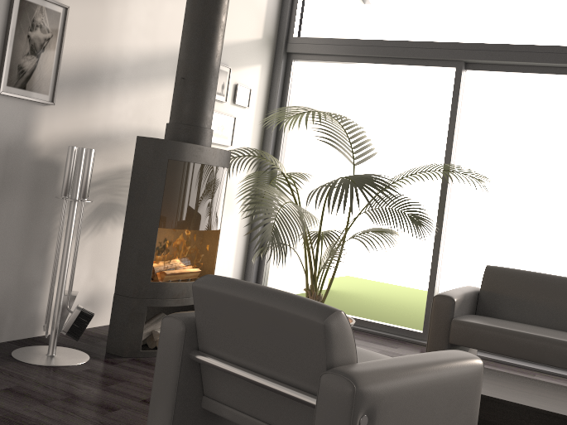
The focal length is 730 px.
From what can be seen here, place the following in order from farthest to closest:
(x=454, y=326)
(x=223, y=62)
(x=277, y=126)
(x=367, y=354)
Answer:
(x=277, y=126) > (x=223, y=62) > (x=454, y=326) > (x=367, y=354)

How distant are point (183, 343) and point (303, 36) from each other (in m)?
4.28

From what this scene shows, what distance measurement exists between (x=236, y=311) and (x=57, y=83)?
87.6 inches

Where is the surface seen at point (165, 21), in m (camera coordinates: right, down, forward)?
(-0.81, -1.31, 4.99)

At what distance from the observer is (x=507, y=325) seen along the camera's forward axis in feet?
14.6

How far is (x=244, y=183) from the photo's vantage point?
583 cm

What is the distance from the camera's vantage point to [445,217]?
227 inches

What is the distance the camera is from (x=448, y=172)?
5696 millimetres

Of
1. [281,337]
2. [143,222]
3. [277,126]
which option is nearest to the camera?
[281,337]

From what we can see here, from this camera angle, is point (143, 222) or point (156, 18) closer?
point (143, 222)

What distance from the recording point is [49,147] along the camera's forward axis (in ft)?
13.9

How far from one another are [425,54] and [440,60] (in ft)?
0.42

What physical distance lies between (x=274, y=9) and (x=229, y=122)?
1.16 m

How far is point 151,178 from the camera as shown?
4.16 metres

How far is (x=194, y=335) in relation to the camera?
2790mm

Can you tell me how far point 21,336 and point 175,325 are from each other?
6.21ft

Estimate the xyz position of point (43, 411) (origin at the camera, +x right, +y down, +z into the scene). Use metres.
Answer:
(-1.01, 0.83, 3.18)

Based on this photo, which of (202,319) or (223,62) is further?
(223,62)

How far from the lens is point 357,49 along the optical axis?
602cm

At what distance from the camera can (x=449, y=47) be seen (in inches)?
223

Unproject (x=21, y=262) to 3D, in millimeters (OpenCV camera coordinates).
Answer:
(-1474, 276, 4206)

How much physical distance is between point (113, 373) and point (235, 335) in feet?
4.83

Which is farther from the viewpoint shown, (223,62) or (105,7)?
(223,62)
